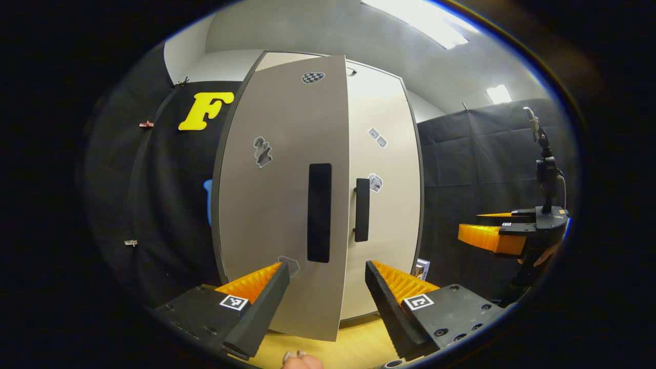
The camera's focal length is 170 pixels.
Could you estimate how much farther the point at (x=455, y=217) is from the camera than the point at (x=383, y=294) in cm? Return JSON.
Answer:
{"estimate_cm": 82.2}
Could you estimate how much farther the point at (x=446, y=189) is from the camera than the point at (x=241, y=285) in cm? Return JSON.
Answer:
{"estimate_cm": 90.8}
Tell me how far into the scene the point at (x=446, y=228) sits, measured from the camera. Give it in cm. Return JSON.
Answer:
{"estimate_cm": 95.6}
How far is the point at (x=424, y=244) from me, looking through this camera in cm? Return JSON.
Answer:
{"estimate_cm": 108.8}
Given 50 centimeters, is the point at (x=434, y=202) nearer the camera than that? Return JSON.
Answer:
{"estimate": false}
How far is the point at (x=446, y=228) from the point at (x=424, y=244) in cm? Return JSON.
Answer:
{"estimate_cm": 24.1}
